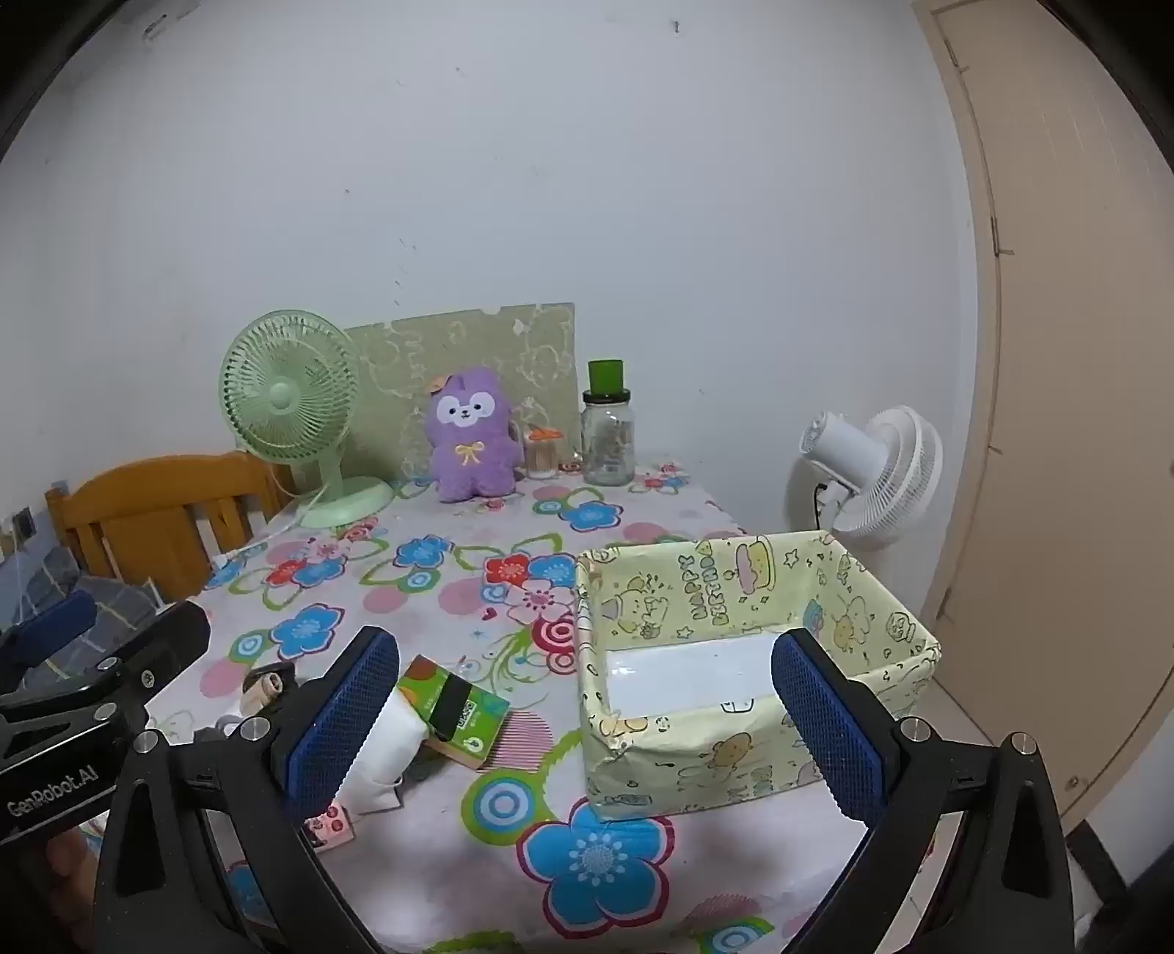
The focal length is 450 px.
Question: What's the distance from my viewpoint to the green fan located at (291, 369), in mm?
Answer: 478 mm

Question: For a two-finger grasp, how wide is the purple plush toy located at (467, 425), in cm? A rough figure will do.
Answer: 12 cm

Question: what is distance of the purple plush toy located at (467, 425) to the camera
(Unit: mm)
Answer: 653 mm

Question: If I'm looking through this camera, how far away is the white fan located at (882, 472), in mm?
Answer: 675 mm

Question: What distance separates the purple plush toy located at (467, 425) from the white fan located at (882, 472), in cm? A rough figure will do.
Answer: 71 cm

